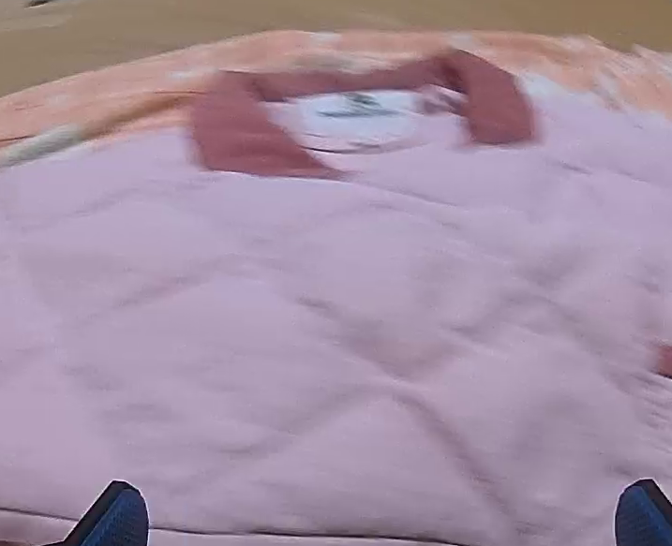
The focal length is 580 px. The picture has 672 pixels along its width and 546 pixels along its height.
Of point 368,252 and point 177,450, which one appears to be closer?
point 177,450

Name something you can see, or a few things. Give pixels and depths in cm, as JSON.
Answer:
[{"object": "pink quilted jacket", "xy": [342, 335], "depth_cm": 19.0}]

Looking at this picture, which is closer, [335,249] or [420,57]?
[335,249]

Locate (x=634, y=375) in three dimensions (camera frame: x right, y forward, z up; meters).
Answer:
(0.113, 0.194, -0.037)

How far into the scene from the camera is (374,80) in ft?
1.395

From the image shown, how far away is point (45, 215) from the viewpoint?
24.9cm

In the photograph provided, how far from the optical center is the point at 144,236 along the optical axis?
0.757ft

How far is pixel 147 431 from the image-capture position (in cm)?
16.8

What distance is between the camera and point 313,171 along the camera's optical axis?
323mm

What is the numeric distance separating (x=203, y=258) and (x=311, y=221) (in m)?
0.046

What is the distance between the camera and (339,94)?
1.352 feet

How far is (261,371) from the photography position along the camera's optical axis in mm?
180

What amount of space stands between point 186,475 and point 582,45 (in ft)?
1.824

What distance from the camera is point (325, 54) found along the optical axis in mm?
484

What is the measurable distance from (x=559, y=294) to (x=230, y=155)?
0.215 m

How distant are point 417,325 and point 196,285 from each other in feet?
0.268

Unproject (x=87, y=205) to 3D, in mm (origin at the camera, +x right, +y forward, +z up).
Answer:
(-116, 252, 33)

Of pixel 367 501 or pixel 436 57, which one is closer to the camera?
pixel 367 501
